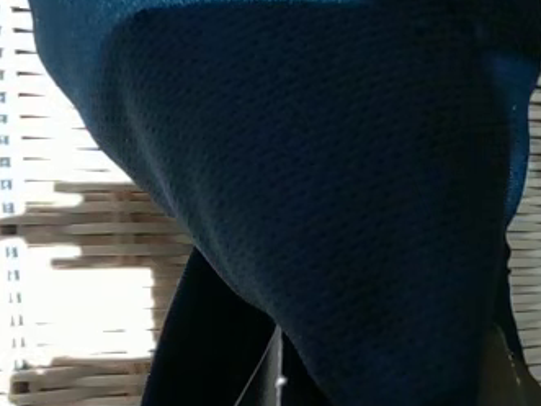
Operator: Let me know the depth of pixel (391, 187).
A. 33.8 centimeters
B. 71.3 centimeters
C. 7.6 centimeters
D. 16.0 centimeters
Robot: C
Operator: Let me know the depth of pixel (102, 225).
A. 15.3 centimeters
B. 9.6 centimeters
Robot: A
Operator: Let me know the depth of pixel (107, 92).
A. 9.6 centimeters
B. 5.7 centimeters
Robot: A
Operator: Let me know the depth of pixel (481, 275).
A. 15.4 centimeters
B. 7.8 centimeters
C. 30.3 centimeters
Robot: B
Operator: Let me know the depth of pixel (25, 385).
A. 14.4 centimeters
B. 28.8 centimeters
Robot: A
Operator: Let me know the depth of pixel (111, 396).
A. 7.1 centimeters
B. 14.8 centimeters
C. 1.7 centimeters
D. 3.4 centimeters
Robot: B
